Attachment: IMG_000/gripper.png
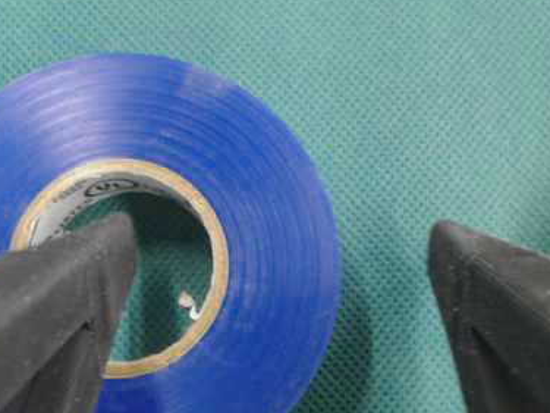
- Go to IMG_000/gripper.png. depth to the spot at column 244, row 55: 17.9 centimeters
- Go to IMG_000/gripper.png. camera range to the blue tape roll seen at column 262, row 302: 15.2 centimeters
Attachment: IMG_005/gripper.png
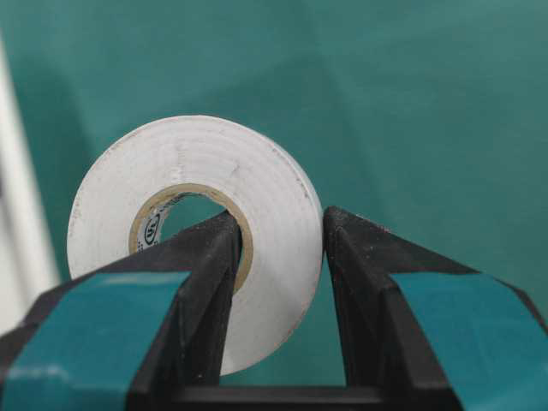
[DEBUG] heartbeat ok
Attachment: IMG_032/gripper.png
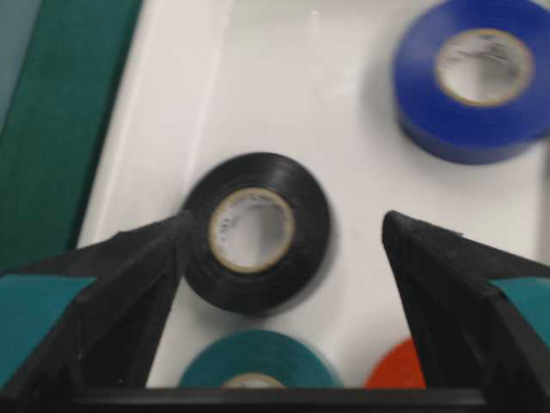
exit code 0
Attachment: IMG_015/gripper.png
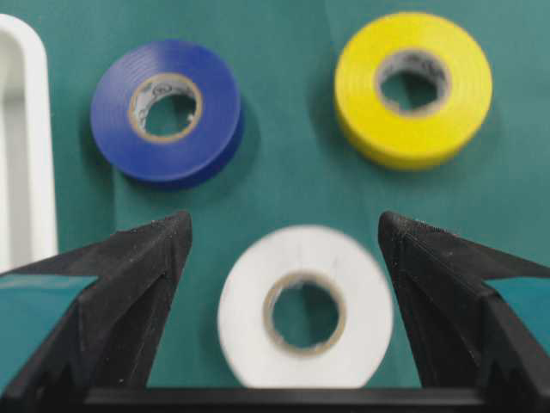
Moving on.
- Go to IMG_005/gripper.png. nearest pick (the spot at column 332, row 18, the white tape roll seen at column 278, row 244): the white tape roll seen at column 278, row 244
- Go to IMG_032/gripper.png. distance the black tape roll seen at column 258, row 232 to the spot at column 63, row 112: 13.4 centimeters
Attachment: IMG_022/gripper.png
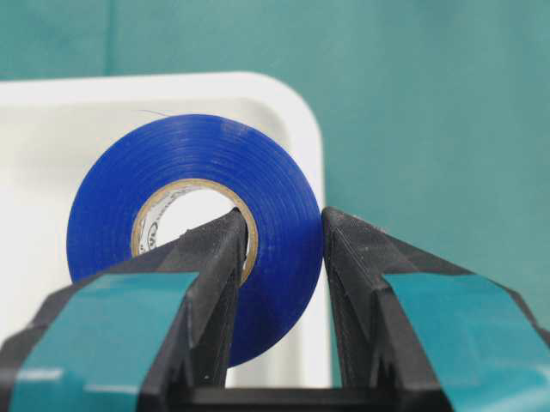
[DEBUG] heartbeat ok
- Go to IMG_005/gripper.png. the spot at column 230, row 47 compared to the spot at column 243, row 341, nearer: the spot at column 243, row 341
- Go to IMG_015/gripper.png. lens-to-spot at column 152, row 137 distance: 26.7 centimeters
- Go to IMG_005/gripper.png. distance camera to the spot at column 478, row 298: 8.4 centimeters
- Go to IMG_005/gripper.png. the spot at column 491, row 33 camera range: 24.7 centimeters
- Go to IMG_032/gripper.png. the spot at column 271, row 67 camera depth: 27.3 centimeters
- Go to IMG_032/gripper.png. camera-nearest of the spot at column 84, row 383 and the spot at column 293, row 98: the spot at column 84, row 383
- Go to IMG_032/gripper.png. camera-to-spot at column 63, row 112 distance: 30.0 centimeters
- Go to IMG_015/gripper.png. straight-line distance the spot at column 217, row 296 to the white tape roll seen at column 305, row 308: 4.2 centimeters
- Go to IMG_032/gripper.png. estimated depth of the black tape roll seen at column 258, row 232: 25.1 centimeters
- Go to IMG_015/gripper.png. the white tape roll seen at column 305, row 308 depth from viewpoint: 25.7 centimeters
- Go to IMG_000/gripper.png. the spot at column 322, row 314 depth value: 15.2 centimeters
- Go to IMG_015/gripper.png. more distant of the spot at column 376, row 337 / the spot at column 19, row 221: the spot at column 19, row 221
